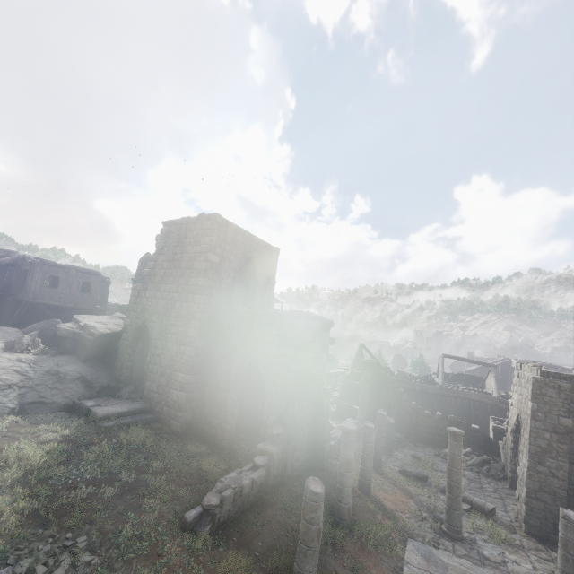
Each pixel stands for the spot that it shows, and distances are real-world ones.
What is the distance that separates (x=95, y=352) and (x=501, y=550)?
67.3ft

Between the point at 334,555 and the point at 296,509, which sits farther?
the point at 296,509

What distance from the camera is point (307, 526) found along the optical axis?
7.06 m

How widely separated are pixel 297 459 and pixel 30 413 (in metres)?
11.3

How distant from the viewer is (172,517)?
7828 mm

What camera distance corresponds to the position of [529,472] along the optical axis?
40.7ft

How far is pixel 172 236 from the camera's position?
15.9 metres

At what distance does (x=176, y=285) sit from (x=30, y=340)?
850 centimetres

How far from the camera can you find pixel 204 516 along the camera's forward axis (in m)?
7.88

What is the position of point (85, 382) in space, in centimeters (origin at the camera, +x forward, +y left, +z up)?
(1452, 1018, -483)

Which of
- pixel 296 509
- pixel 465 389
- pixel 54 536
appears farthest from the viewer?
pixel 465 389

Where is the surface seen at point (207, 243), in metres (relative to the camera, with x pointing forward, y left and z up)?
(14.20, 3.93, 2.15)

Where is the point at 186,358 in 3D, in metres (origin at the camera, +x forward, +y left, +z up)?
(13.46, 4.73, -3.34)

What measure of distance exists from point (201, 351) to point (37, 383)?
736cm

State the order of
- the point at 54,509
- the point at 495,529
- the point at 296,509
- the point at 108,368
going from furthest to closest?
the point at 108,368
the point at 495,529
the point at 296,509
the point at 54,509

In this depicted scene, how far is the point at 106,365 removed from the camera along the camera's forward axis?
16844 millimetres

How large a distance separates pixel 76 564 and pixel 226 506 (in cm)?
340

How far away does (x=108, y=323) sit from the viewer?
18.3 meters

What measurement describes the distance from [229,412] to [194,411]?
190 centimetres

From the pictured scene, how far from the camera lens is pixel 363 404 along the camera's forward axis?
944 inches

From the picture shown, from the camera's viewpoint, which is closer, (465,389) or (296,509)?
(296,509)

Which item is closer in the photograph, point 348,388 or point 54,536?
point 54,536

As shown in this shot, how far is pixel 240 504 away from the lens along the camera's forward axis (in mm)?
8797
